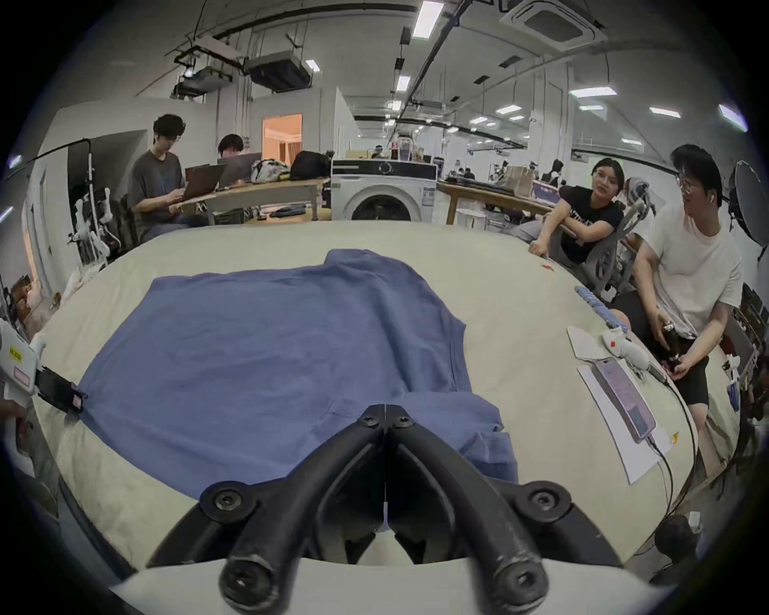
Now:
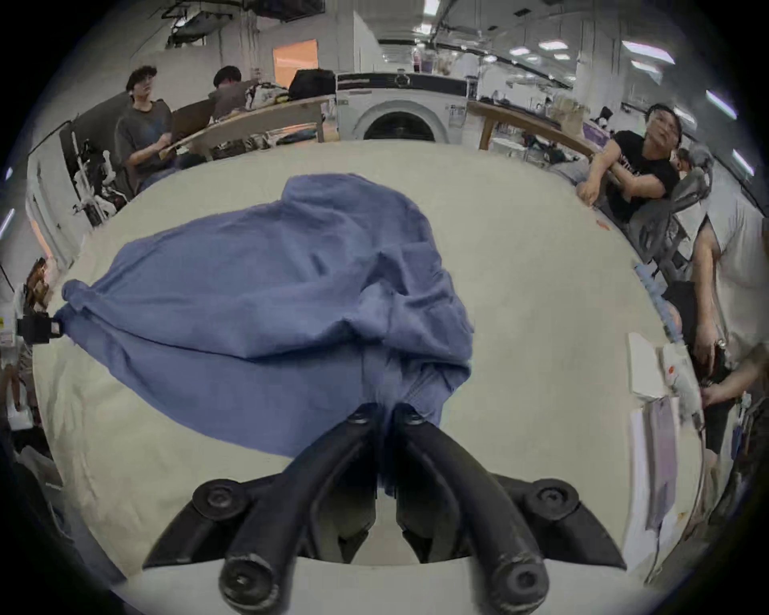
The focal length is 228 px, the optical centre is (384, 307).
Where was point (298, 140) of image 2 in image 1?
[292, 215]
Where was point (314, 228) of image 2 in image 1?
[358, 283]
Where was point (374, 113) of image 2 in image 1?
[361, 195]
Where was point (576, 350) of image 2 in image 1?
[529, 340]
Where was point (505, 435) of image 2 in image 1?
[495, 379]
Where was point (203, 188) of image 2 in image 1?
[229, 248]
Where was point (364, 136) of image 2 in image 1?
[353, 215]
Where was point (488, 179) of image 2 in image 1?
[459, 248]
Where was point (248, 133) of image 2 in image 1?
[252, 203]
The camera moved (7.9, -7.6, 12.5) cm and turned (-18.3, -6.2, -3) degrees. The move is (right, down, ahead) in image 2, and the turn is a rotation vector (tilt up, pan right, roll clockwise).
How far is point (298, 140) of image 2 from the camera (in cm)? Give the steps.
Same point in image 1: (292, 215)
Lens distortion: too large to triangulate
Depth by eye ≈ 129.6 cm
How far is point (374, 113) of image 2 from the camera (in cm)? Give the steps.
Same point in image 1: (361, 195)
Lens distortion: too large to triangulate
Depth by eye ≈ 78.2 cm
